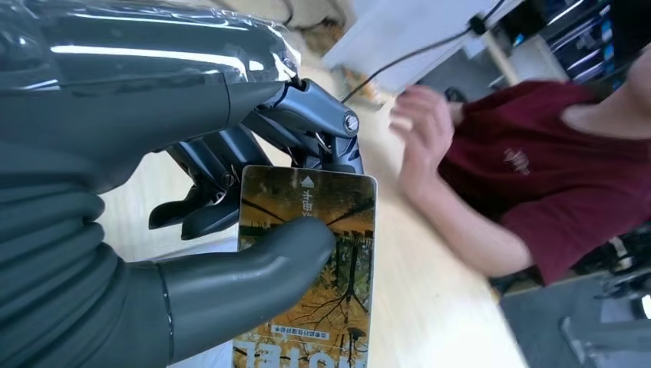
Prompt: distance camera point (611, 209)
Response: 19.8 in.

